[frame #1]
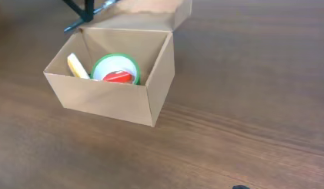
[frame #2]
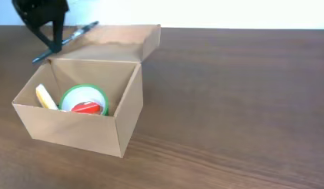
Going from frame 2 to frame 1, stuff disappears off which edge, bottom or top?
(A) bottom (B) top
(B)
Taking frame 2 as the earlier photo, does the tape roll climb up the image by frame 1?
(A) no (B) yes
(B)
